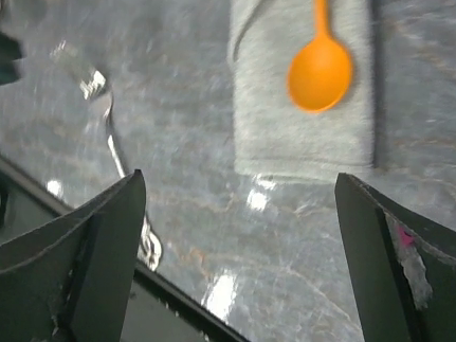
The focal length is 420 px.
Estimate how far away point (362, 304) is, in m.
0.119
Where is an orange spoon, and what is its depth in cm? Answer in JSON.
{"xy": [322, 70], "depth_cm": 24.6}
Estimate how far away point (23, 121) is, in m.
0.419
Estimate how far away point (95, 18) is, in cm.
35.6
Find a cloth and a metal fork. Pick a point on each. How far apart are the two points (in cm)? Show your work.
Cloth: pixel (284, 142), depth ≈ 26.8 cm
Metal fork: pixel (93, 84), depth ≈ 36.6 cm
Gap in the image plane ≈ 16.7 cm
Depth gap = 36.6 - 26.8 = 9.8 cm
Straight-line distance = sqrt(gap in the image plane^2 + depth gap^2) = sqrt(16.7^2 + 9.8^2) = 19.4 cm
